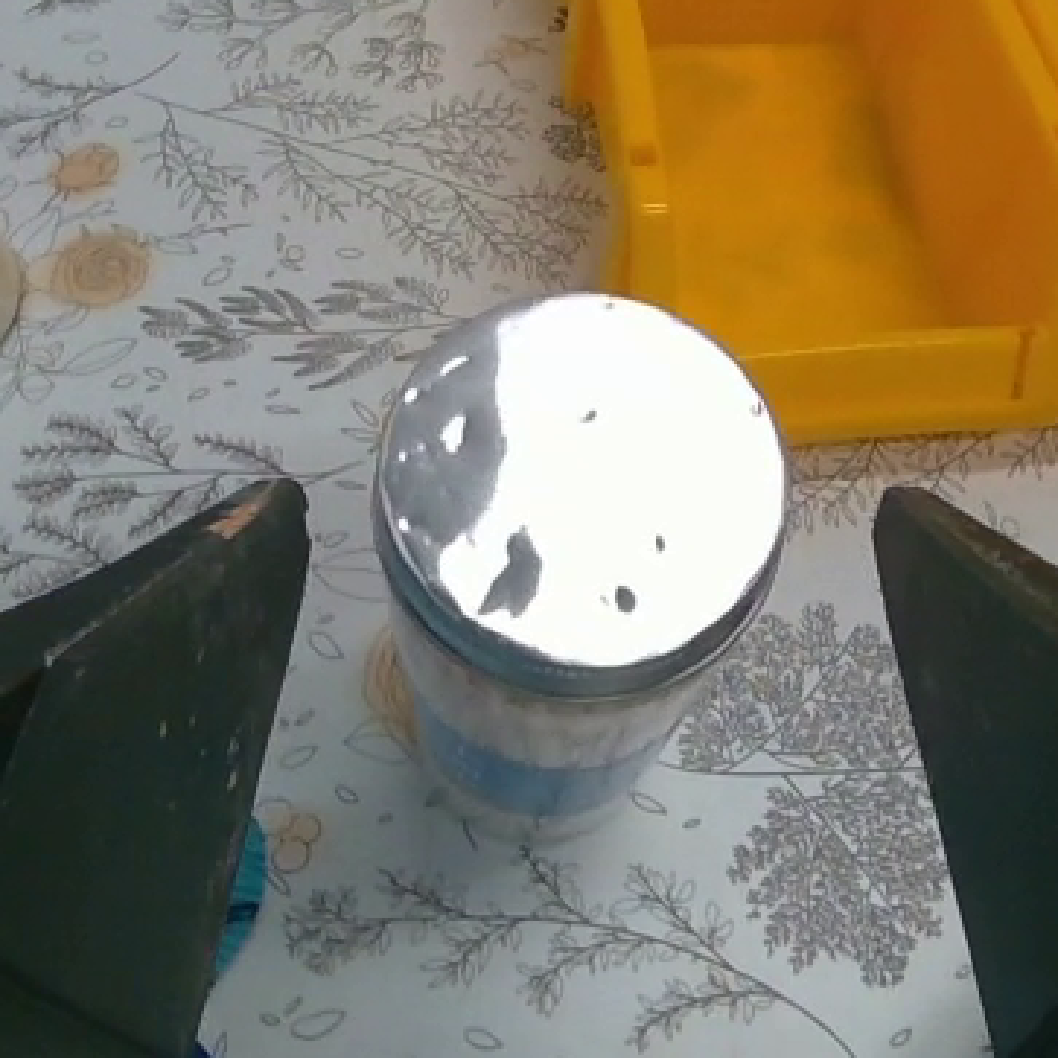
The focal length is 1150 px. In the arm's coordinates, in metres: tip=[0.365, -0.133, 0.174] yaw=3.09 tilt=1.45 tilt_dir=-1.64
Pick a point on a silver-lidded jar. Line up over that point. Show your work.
Silver-lidded jar: at (581, 459)
Going straight down, the gripper lands at: (588, 518)
Error right in the image ≈ -0.001 m
Error up in the image ≈ 0.009 m
Image right, in the arm's axes = (cos(yaw), sin(yaw)) = (cos(3.09), sin(3.09)) = (-0.999, 0.052)
Image up, in the arm's axes = (-sin(yaw), cos(yaw)) = (-0.052, -0.999)
Move = error right × image right + error up × image up = -0.001 × (-0.999, 0.052) + 0.009 × (-0.052, -0.999) = (0.001, -0.009) m
New position = tip + move = (0.365, -0.133) + (0.001, -0.009) = (0.366, -0.142) m
Distance to move = √(0.001² + (-0.009)²) = 0.009 m
Already lined up (within 0.02 m)? 0.009 < 0.02, so yes
